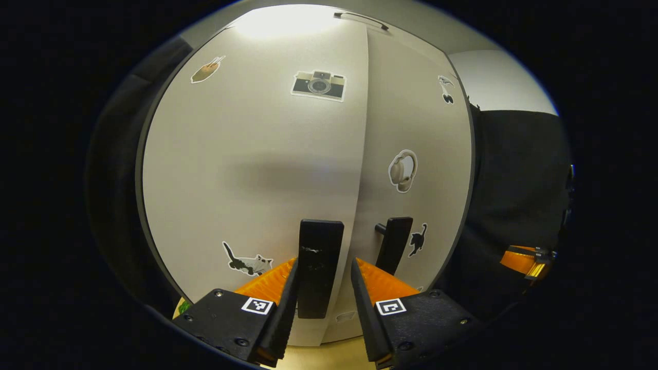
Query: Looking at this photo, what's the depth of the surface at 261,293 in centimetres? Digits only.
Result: 7.7
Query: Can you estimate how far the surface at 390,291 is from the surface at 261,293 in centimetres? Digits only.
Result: 8.3
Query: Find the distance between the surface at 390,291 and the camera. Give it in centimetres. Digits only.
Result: 8.2
